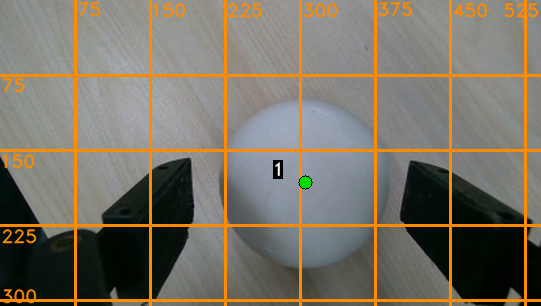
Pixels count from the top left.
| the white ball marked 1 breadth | 6.2 cm |
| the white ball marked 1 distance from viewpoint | 9.9 cm |
